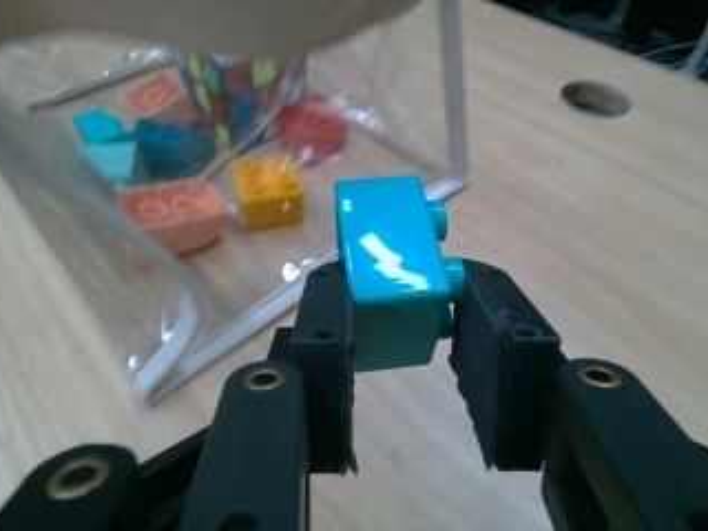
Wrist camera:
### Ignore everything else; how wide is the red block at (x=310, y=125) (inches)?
1.5 in

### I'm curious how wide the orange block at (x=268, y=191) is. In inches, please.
1.2 in

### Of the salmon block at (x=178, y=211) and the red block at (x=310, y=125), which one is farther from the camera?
The red block

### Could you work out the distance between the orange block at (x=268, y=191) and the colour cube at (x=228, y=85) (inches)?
2.7 in

